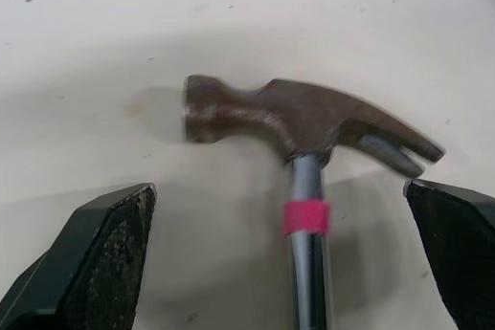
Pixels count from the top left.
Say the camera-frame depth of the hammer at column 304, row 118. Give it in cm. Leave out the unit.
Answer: 10.5
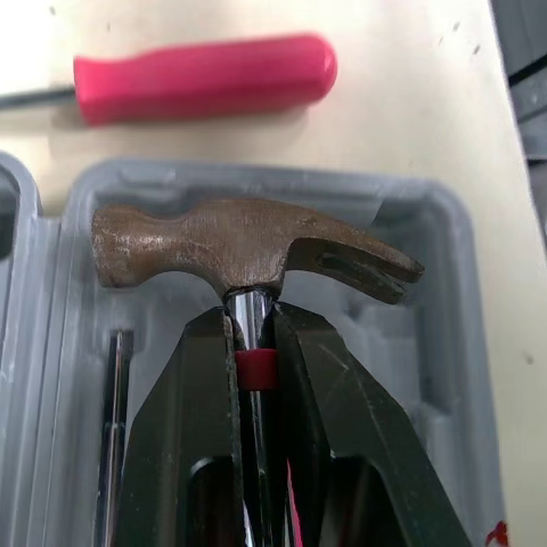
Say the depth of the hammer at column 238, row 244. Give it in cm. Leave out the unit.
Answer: 10.2
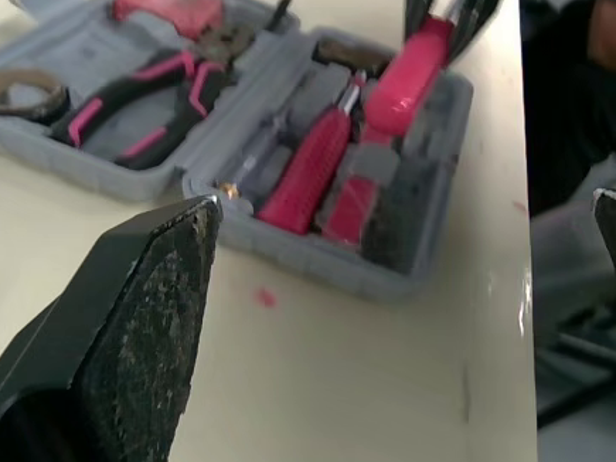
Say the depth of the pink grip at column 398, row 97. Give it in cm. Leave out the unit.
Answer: 24.6
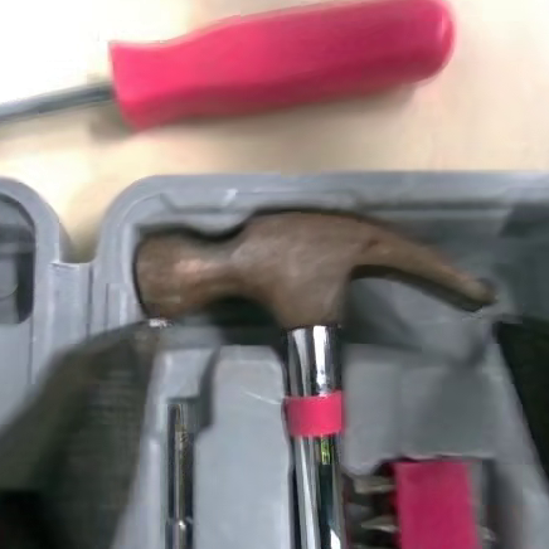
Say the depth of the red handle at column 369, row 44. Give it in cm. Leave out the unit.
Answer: 12.9
